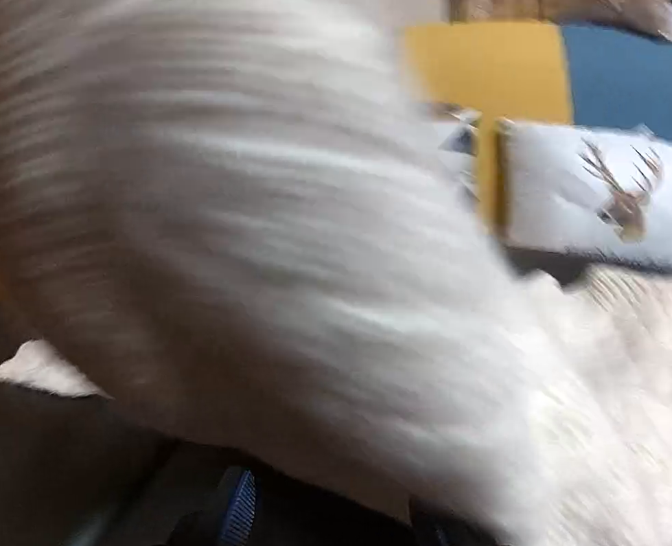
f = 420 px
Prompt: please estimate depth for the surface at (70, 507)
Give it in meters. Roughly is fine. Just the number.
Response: 0.22

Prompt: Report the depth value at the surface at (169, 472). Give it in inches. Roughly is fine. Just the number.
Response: 10

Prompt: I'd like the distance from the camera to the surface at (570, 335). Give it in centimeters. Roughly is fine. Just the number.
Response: 26

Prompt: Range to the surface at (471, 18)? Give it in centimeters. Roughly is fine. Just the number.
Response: 92

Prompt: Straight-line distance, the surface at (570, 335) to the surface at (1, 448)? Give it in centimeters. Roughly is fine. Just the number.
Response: 51

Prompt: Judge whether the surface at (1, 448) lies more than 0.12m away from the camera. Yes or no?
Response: yes

